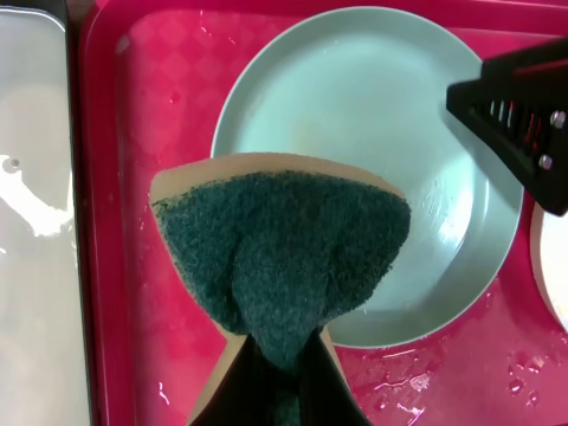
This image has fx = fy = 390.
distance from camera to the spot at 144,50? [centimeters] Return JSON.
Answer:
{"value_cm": 19.9}
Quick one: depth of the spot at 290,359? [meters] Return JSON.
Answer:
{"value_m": 0.080}
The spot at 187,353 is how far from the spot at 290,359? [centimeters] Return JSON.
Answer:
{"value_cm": 15.0}
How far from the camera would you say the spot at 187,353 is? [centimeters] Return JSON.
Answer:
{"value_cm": 21.1}
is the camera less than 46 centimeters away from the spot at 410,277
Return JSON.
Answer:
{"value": true}
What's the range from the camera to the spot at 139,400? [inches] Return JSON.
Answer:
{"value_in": 8.1}
